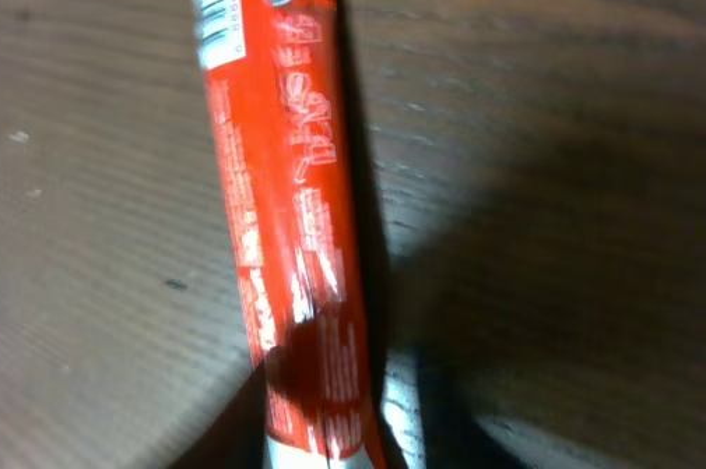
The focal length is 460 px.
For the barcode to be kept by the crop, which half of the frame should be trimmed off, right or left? right
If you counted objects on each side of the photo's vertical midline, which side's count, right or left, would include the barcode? left
